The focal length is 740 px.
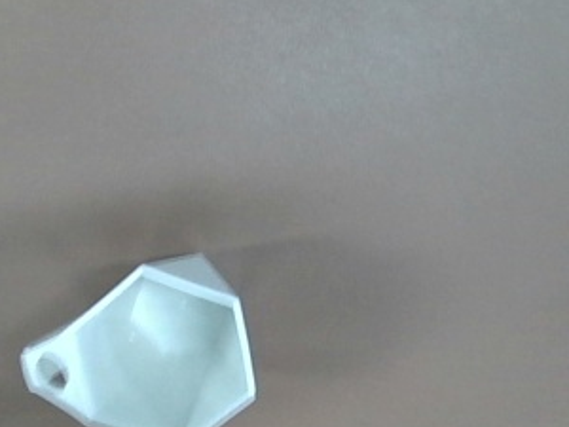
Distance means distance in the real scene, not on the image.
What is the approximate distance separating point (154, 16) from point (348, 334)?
0.662ft

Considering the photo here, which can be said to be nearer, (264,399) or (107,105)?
(107,105)

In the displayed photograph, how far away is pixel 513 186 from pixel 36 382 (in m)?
0.27

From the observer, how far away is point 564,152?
0.41 metres

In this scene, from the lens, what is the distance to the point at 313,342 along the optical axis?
1.367 ft

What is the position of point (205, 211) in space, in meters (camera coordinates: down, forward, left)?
(0.000, 0.405, 0.044)

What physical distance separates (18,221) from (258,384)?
16.5 cm

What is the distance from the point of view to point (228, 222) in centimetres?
40.6

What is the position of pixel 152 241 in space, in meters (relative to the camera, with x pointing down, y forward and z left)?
(0.016, 0.406, 0.074)

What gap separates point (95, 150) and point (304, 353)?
0.16 meters

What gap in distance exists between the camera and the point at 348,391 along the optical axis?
42.1 cm

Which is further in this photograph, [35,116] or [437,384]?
[437,384]

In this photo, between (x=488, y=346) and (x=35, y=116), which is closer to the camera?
(x=35, y=116)

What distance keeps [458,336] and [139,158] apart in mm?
204

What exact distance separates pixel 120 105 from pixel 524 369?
27.0 cm

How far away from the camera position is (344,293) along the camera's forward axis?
1.357 feet

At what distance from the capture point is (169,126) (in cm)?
39.8

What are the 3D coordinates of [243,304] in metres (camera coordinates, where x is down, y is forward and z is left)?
(0.052, 0.413, 0.023)

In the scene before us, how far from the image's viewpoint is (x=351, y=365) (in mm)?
419

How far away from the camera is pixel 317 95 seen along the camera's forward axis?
1.309 ft

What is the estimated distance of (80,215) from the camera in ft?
1.32
